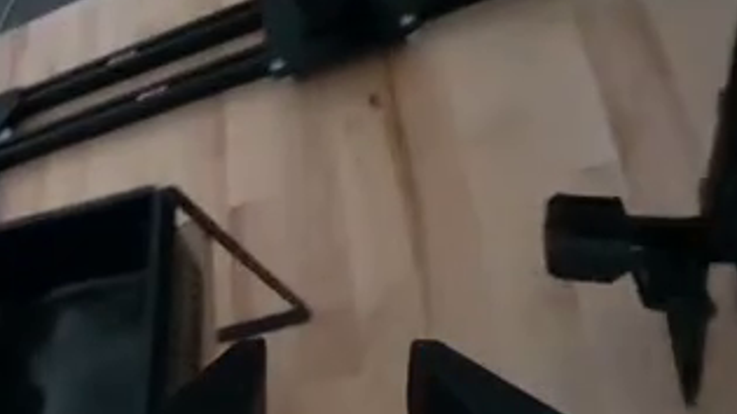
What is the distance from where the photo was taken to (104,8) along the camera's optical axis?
0.745 metres

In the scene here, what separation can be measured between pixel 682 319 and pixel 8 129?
609 mm

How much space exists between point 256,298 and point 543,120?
237mm

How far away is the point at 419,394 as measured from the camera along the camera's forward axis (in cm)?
10.3

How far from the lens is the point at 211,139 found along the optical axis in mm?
628

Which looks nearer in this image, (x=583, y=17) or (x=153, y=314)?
(x=153, y=314)

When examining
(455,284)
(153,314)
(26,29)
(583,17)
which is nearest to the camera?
(153,314)

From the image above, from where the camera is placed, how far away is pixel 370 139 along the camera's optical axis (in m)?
0.584

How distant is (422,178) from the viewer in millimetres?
551

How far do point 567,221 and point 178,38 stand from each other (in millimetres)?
444

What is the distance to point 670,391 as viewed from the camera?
1.425 ft

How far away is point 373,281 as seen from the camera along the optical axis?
52.2 cm

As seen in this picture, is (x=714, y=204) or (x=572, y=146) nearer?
(x=714, y=204)

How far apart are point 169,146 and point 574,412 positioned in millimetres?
388

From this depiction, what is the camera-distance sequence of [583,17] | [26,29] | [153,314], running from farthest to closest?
1. [26,29]
2. [583,17]
3. [153,314]

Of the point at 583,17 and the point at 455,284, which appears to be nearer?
the point at 455,284

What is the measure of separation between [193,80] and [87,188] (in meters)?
0.133

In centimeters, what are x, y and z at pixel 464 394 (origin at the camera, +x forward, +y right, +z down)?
(8.7, 1.1, 2.1)

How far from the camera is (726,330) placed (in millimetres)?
442

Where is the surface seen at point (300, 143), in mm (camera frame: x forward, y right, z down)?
(601, -55, -50)

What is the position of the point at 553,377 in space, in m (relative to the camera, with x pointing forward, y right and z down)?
(0.456, 0.107, 0.101)

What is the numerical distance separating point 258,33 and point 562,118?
0.270 metres

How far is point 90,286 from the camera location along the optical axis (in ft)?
1.253
